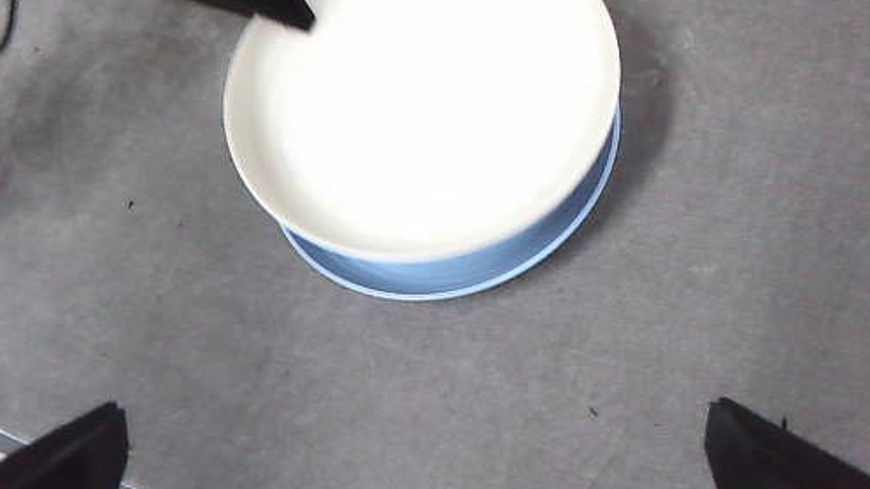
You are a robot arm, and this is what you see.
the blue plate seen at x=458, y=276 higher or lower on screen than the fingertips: higher
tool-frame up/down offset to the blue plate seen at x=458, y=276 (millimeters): down: 90
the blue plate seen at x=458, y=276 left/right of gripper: right
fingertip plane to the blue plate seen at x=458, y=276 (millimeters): 261
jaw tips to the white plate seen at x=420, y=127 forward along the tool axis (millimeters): 319
